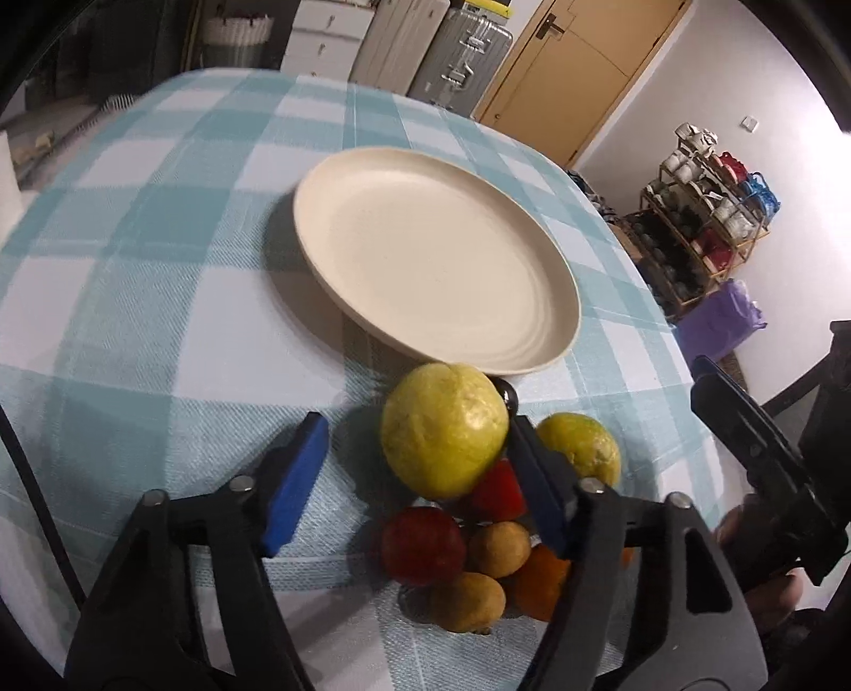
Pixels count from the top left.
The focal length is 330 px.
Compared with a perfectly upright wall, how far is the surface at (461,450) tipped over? Approximately 57 degrees
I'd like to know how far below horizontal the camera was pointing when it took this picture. Approximately 50 degrees
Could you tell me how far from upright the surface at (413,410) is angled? Approximately 36 degrees
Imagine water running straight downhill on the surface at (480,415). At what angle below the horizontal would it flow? Approximately 11 degrees
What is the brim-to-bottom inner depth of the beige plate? Approximately 2.3 cm
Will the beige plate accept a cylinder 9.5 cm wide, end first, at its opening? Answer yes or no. Yes
